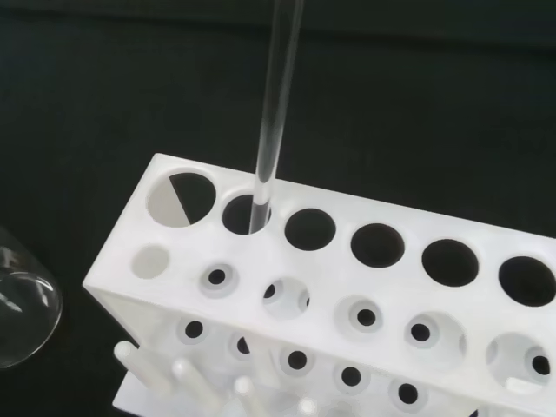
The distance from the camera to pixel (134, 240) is 22.4 cm.
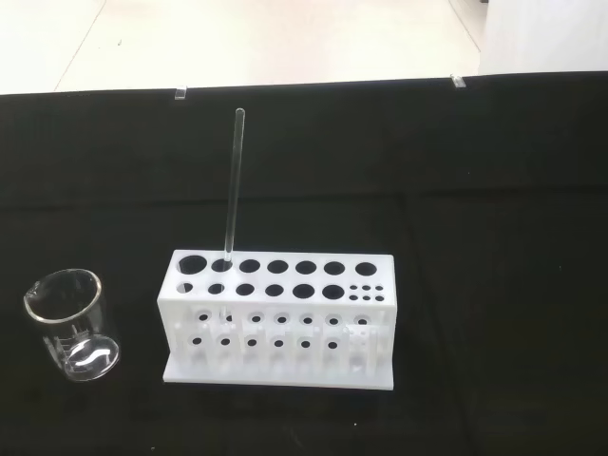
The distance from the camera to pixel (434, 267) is 69.8 cm.
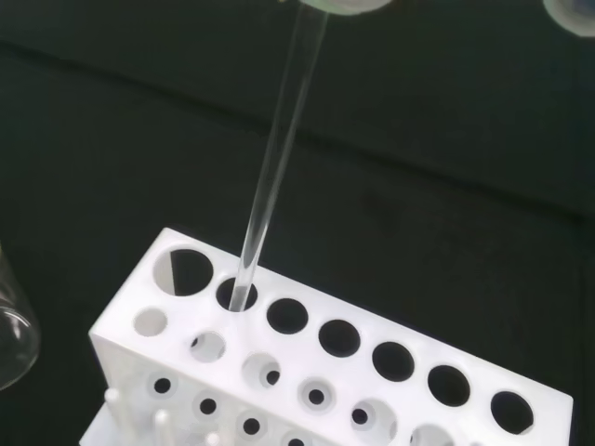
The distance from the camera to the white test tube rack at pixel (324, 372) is 27.1 cm.
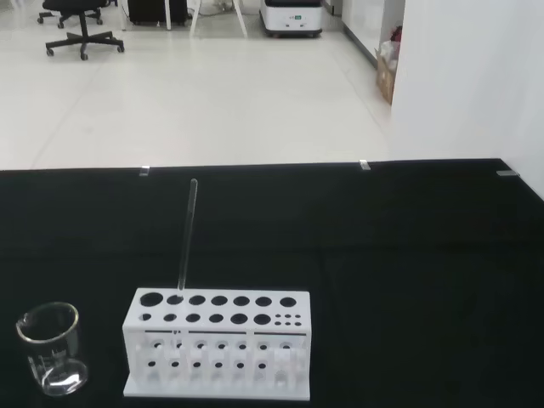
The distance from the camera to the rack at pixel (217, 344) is 64.1 cm.
